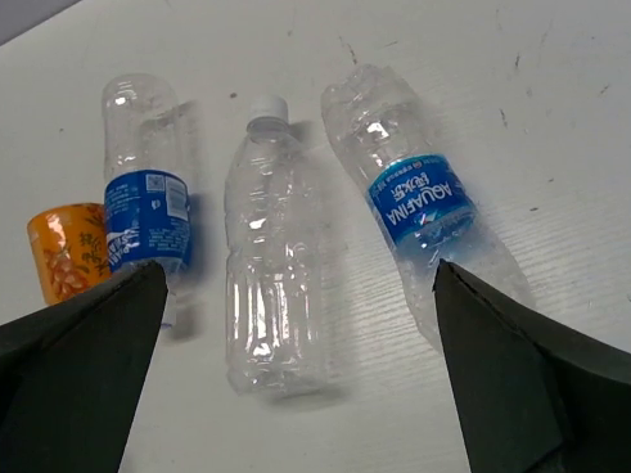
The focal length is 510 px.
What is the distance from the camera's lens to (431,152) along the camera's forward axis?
0.980 feet

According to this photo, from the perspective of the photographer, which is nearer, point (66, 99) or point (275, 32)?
point (275, 32)

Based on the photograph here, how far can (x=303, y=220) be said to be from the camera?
37.3 centimetres

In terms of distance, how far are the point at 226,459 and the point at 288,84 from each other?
0.963ft

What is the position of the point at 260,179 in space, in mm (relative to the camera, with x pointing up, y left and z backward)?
(39, 38, -345)

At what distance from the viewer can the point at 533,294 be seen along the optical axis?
302mm

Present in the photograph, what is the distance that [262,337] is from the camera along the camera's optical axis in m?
0.315

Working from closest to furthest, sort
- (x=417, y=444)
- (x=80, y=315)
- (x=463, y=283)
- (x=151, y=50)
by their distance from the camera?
1. (x=80, y=315)
2. (x=463, y=283)
3. (x=417, y=444)
4. (x=151, y=50)

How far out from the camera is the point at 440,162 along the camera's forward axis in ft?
0.974

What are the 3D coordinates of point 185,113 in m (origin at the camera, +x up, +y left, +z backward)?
(0.113, 0.119, -0.458)

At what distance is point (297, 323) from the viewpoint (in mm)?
349

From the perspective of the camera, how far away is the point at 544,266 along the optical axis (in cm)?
30.6

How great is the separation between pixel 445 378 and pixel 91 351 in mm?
250

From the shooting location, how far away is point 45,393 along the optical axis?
0.287 ft

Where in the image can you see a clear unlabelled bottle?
(271, 275)

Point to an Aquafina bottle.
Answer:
(417, 198)

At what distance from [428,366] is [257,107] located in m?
0.217

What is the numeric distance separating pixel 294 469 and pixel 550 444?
0.942 feet

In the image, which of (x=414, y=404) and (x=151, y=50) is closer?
(x=414, y=404)
